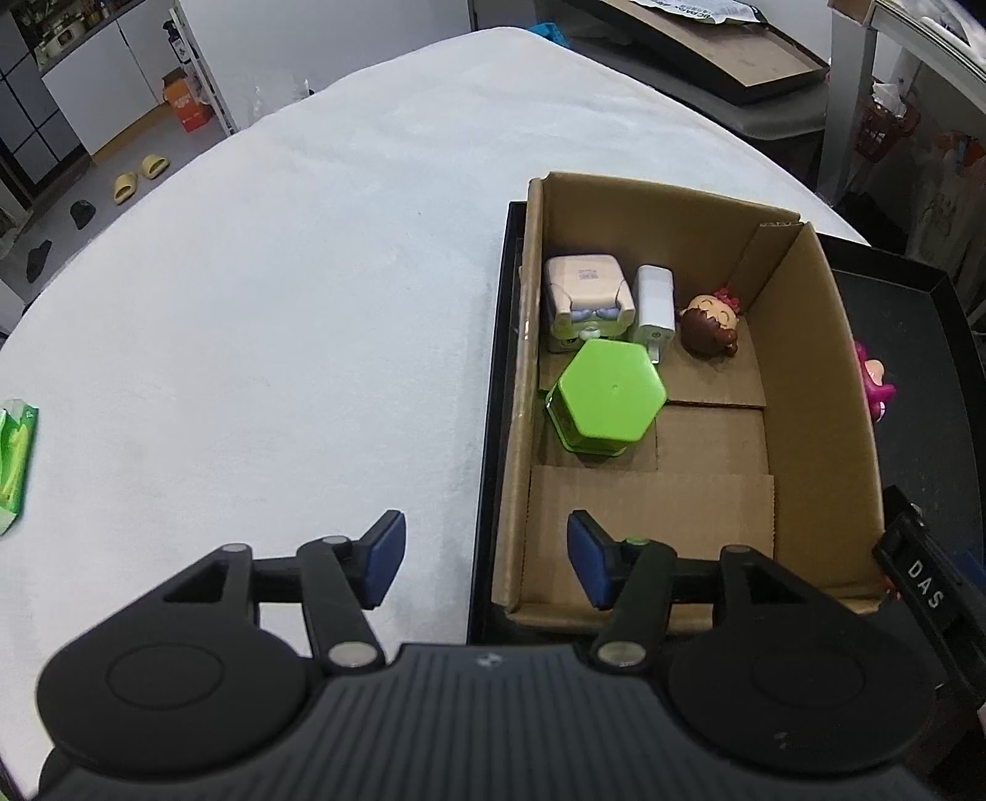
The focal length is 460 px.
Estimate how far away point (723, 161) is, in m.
0.35
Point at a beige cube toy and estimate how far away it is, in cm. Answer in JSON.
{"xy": [586, 293], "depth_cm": 22.8}
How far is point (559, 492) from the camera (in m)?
0.23
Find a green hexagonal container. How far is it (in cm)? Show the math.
Position in the image: (607, 398)
Opposite edges: (565, 368), (648, 430)
Apparent span = sqrt((648 - 565)^2 + (430 - 368)^2) = 104 px
True span: about 4.6 cm
Depth = focal length * true span / apparent span = 460 * 4.6 / 104 = 20.3 cm
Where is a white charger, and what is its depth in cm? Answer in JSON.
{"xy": [655, 302], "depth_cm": 23.2}
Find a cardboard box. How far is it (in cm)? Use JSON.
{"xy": [795, 382], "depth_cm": 20.5}
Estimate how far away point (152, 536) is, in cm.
24.9
